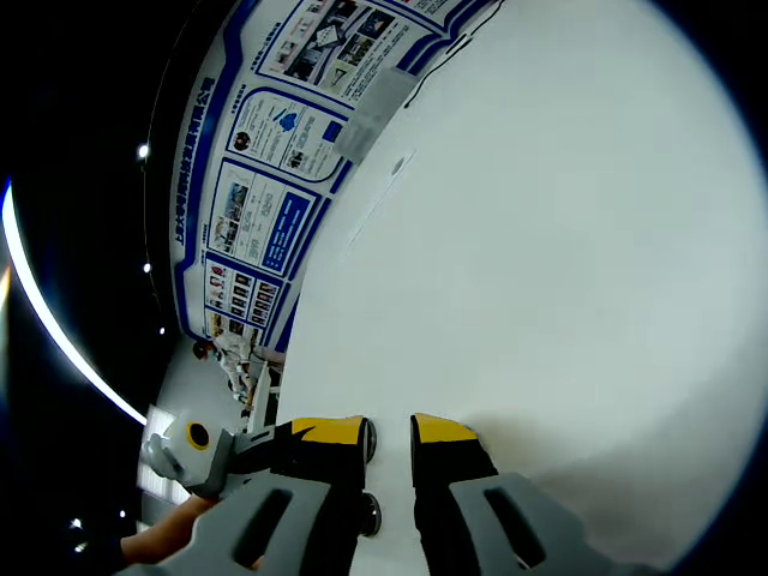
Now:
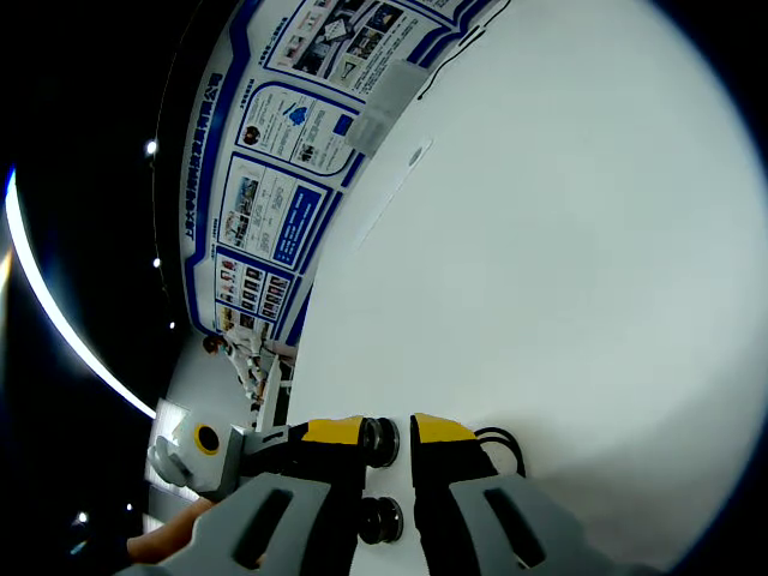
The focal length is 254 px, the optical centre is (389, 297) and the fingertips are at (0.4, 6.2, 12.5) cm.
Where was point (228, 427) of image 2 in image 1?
[219, 427]
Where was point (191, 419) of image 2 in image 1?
[182, 419]
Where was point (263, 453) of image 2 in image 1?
[254, 451]
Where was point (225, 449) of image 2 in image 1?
[214, 445]
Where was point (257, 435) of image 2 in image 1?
[246, 435]
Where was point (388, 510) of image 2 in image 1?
[367, 506]
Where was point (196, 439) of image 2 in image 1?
[187, 435]
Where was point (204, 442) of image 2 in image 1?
[195, 437]
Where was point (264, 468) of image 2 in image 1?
[258, 467]
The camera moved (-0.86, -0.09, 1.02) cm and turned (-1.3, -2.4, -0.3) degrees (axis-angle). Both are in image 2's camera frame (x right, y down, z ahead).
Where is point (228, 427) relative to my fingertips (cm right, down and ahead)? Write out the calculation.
Same point in image 1: (219, 427)
Lens distortion: too large to triangulate
Depth ~ 18.0 cm
Right of the camera ~ -15.0 cm
Down from the camera ~ 12.2 cm
From the fingertips = (right, down, depth) - fingertips = (-15.0, 12.2, 18.0) - (0.4, 6.2, 12.5) = (-15.4, 6.0, 5.5) cm
Would the fingertips close on that exact spot? no
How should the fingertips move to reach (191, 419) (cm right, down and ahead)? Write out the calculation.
Same point in image 1: (182, 419)
Lens distortion: too large to triangulate
Depth ~ 14.9 cm
Right of the camera ~ -16.9 cm
Down from the camera ~ 10.4 cm
From the fingertips = (right, down, depth) - fingertips = (-16.9, 10.4, 14.9) - (0.4, 6.2, 12.5) = (-17.3, 4.2, 2.4) cm
Would the fingertips close on that exact spot? no
